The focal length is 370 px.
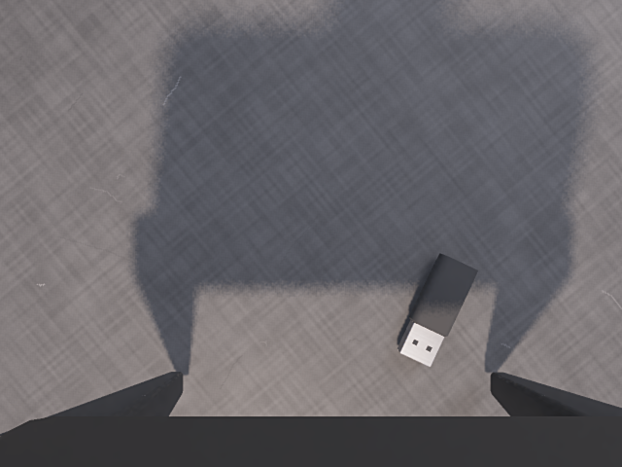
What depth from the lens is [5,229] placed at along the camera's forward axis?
13.1 cm

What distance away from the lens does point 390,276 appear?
134 millimetres

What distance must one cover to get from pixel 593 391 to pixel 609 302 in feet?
0.11

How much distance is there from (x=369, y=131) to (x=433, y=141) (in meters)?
0.02

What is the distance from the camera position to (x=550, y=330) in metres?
0.14

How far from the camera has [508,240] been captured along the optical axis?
0.440ft

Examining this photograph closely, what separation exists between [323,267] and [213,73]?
0.08 metres

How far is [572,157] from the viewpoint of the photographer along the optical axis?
134mm

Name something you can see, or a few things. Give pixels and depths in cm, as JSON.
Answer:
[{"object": "USB stick", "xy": [436, 308], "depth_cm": 12.7}]

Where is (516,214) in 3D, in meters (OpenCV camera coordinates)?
(0.075, -0.007, 0.134)

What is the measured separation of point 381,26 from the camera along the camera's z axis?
132 millimetres

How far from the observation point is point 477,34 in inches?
5.22

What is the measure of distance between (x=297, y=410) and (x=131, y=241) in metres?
0.09

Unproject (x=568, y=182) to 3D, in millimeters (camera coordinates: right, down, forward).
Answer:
(94, -19, 134)

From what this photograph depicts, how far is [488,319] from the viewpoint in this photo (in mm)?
134
